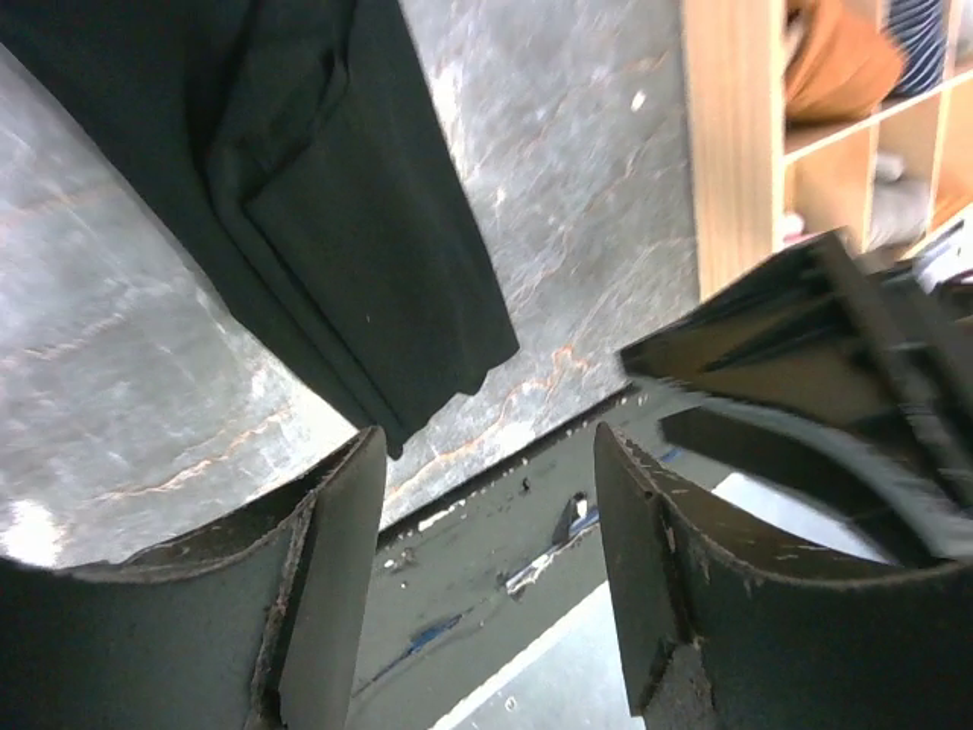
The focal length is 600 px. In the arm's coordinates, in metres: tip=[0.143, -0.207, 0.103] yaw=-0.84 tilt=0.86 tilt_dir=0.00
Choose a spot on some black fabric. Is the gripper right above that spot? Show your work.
Black fabric: pixel (275, 130)
Going straight down, the gripper lands at: (331, 359)
Error right in the picture: about -0.011 m
Error up in the picture: about 0.080 m
Picture right, in the arm's axes = (cos(yaw), sin(yaw)) = (cos(-0.84), sin(-0.84)) = (0.667, -0.745)
Picture up, in the arm's axes = (-sin(yaw), cos(yaw)) = (0.745, 0.667)
Move = error right * picture right + error up * picture up = -0.011 * (0.667, -0.745) + 0.080 * (0.745, 0.667) = (0.052, 0.062) m
Target = tip + move = (0.143, -0.207) + (0.052, 0.062) = (0.195, -0.145) m
Length of the move = sqrt(0.052^2 + 0.062^2) = 0.081 m
Lined up (within 0.02 m)? 0.081 >= 0.02, so no
